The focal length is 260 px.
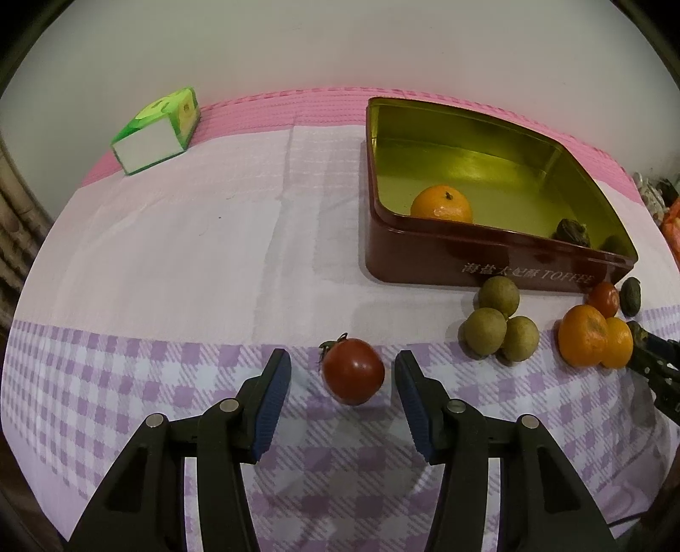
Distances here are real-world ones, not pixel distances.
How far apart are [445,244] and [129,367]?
7.94 inches

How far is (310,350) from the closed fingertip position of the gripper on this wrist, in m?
0.02

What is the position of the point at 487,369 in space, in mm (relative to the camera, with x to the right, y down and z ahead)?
(82, 46, 124)

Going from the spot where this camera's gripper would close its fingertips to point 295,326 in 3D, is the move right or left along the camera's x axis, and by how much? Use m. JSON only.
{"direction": "left", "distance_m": 0.024}

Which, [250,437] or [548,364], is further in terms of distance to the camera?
[548,364]

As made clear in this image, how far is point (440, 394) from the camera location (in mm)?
80

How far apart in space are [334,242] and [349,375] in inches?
3.64

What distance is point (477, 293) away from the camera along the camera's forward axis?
0.15 m

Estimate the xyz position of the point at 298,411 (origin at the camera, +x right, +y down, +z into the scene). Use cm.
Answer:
(-2.0, 6.1, 11.7)

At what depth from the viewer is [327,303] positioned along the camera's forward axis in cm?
14.7

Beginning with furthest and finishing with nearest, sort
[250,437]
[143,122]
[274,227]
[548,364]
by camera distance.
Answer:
[143,122] → [274,227] → [548,364] → [250,437]

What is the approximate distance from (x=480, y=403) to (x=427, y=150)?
231mm

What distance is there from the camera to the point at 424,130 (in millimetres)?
225

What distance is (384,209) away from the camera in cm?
11.4

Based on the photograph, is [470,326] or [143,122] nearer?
[470,326]

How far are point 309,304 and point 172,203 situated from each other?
6.82 inches

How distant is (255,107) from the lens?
30.4 centimetres

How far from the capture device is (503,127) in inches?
7.86

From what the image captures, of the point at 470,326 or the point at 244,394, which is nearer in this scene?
the point at 244,394

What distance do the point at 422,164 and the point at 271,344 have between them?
0.20 meters

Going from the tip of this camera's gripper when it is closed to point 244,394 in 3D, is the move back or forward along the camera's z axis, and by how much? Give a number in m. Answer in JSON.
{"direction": "back", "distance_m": 0.047}

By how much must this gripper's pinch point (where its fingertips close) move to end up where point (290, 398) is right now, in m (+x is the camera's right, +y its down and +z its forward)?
(-0.024, 0.020, -0.011)

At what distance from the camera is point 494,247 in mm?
117

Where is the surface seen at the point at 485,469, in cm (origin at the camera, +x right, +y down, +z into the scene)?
(3.6, 4.5, 4.5)

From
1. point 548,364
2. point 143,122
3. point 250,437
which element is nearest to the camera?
point 250,437

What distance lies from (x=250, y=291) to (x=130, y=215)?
18.4 centimetres

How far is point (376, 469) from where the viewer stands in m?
0.10
